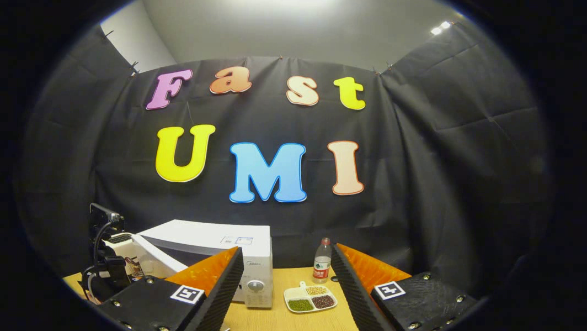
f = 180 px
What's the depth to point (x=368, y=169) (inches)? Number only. 33.7
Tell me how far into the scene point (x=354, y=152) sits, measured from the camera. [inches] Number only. 33.9
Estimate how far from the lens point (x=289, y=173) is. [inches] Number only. 31.4
